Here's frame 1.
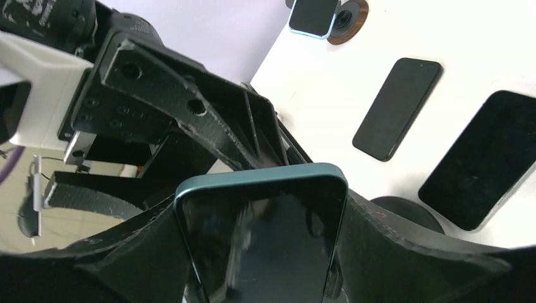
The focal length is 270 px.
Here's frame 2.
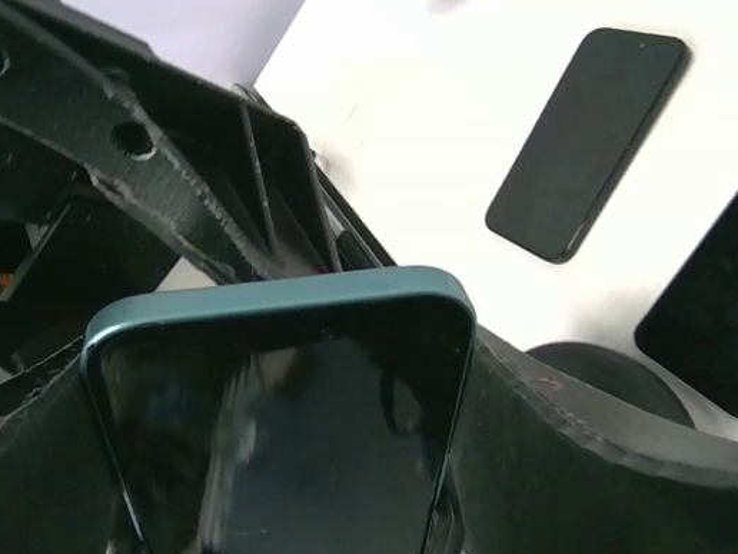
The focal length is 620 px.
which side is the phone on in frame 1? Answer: right
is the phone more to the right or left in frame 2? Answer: right
